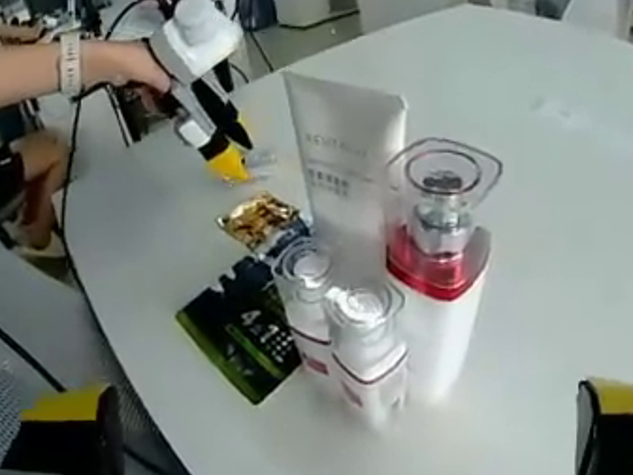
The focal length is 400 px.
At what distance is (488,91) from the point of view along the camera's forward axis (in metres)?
0.519

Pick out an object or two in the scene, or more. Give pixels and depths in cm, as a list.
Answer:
- dark pouch (242, 323): 29.6 cm
- gold sachet (260, 219): 38.5 cm
- red collar (438, 255): 14.4 cm
- tall white tube (345, 153): 15.9 cm

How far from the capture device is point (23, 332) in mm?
242

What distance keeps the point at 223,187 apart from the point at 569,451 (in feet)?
1.341

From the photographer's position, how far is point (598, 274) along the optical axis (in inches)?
10.50

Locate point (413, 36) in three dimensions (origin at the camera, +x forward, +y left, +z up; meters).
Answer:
(0.743, -0.200, 0.423)

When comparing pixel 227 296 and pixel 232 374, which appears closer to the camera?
pixel 232 374

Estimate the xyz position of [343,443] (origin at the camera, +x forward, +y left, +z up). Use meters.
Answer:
(0.219, -0.014, -0.126)

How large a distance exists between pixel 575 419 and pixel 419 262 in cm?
16.9

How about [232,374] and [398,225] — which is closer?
[398,225]

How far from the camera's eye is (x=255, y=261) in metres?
0.341

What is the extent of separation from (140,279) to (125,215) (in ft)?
0.382

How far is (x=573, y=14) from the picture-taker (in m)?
1.574

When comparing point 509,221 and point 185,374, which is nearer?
point 185,374

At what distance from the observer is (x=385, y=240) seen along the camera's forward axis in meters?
0.166

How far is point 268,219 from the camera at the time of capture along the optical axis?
383 mm

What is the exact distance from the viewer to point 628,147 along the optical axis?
1.238 feet

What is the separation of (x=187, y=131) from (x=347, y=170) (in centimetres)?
26.6
